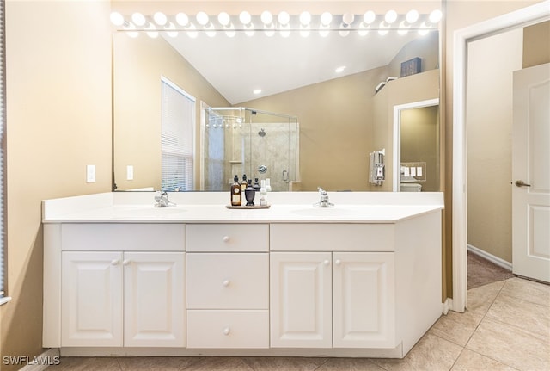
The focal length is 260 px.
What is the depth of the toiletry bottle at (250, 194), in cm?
180.7
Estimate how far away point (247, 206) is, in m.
1.772
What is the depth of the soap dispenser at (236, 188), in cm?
180.0
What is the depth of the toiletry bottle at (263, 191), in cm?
184.9
